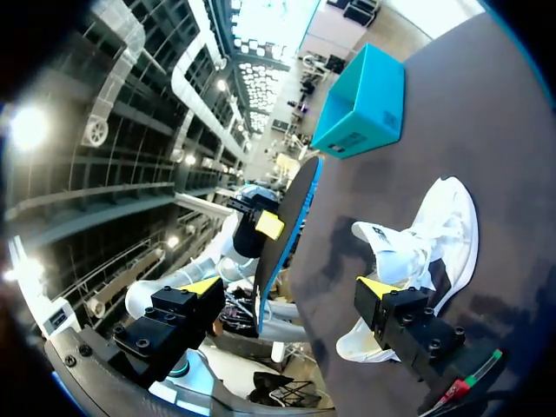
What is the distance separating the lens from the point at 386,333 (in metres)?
0.065

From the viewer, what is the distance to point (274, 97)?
6609 mm

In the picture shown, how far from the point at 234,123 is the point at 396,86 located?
8.353 metres

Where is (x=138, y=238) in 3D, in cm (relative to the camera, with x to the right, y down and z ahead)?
(-520.8, 85.1, 465.0)

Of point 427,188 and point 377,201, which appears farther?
point 377,201

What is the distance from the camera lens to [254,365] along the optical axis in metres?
2.067

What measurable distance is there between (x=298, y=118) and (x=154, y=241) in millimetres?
7371

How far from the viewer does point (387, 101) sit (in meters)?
0.348

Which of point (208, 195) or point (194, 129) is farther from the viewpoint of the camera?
point (208, 195)

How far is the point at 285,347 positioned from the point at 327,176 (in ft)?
5.973

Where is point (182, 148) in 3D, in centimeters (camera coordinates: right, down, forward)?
(-401.4, -243.5, 562.5)

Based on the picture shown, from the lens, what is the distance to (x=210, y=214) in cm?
630.3

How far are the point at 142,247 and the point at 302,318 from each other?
700.0cm

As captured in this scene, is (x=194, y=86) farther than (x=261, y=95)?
No

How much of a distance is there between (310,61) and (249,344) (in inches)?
324.76

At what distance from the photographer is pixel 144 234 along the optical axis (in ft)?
16.378

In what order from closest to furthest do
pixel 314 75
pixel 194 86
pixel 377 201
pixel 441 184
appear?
pixel 441 184
pixel 377 201
pixel 194 86
pixel 314 75

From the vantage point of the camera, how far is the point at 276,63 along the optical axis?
5.465 meters

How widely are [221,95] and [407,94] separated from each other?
8.212 meters

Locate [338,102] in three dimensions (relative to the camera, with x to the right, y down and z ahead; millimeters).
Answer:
(216, -499, 689)

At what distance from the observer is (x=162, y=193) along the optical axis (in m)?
5.557

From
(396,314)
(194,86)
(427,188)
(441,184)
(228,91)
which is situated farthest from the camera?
(228,91)

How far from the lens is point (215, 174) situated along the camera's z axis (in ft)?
24.636
